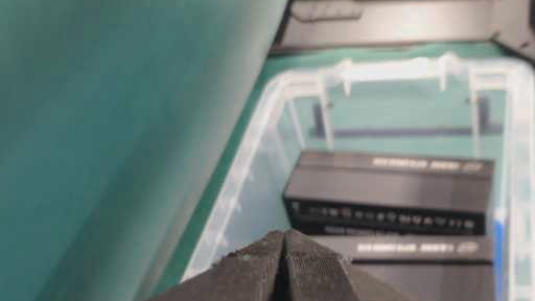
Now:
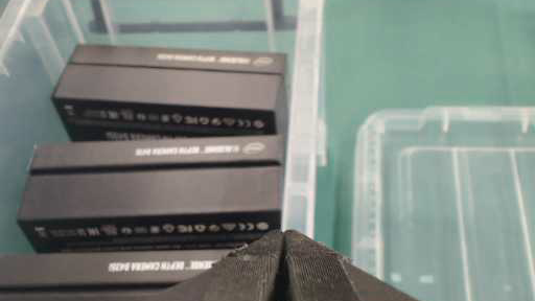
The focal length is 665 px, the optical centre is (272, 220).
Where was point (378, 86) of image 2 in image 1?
out of view
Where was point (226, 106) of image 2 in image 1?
[439, 207]
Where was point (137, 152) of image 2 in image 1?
[359, 247]
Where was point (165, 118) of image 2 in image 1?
[380, 217]
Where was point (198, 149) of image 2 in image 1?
[414, 247]
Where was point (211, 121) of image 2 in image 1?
[423, 221]
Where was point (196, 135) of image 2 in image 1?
[410, 233]
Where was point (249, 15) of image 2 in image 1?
[456, 122]
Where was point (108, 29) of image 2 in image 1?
[326, 136]
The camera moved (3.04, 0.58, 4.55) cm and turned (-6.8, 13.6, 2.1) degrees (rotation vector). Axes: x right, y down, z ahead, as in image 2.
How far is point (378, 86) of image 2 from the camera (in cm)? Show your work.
Same point in image 1: out of view, so can't triangulate
Depth ≈ 57.3 cm
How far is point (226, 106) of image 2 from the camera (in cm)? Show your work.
Same point in image 1: (439, 207)
Lens distortion: small
Corrected for the turn = (439, 207) rotated by (6.8, -13.6, -2.1) degrees = (276, 126)
Disparity in x = 276 - 226 = 50 px
Pixels from centre = 276 - 272 = 4 px
Depth = (focal length × move right - pixels from centre × move ahead) / disparity = (665 × 3.04 - 4 × 4.55) / 50 = (2021.6 - 18.2) / 50 = 2003.4 / 50 = 40.1 cm
